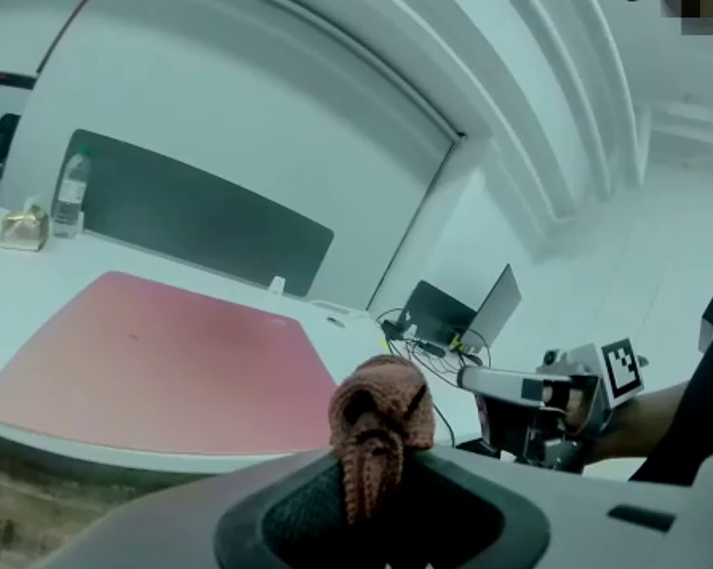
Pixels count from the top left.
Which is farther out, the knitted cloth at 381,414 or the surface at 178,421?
The surface at 178,421 is deeper.

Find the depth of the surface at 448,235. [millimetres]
Around 1052 millimetres.

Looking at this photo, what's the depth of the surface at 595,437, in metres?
About 0.131 metres from the camera.

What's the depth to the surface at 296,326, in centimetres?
Roughly 57.1 centimetres from the viewpoint.

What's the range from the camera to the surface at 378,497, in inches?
About 2.8 inches.

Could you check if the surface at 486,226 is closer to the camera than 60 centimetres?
No

